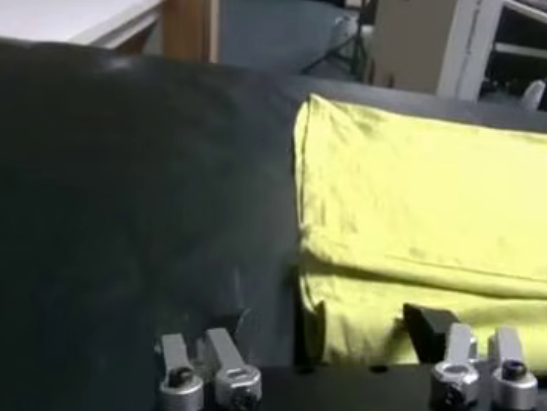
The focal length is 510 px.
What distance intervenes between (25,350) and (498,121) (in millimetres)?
498

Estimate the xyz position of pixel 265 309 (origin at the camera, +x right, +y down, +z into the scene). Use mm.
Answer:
(-3, 52, 257)

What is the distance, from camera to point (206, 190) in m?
0.351

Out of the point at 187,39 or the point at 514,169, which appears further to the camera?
the point at 187,39

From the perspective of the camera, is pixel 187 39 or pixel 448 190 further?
pixel 187 39

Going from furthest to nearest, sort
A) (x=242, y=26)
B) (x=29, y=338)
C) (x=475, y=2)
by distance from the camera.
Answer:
1. (x=242, y=26)
2. (x=475, y=2)
3. (x=29, y=338)

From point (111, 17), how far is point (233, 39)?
325.6 cm

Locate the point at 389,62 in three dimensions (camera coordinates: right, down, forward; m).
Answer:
(0.375, -0.459, 1.584)

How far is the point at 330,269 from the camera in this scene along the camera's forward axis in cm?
26.8

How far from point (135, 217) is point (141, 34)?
914mm

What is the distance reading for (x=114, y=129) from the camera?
420mm

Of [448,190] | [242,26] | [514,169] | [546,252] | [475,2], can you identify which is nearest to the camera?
[546,252]

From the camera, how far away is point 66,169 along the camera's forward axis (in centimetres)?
35.6

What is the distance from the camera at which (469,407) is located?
0.152 meters

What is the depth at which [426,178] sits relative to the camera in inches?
15.46

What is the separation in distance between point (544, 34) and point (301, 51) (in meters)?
1.785

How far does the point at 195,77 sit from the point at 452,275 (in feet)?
1.233

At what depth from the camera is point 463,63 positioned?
1171 millimetres

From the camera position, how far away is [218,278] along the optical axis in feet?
0.901

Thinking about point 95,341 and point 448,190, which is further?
point 448,190

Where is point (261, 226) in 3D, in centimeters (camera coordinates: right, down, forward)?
(-0.7, 1.3, 32.0)

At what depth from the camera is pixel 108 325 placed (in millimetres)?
239

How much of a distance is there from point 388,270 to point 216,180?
0.485 feet
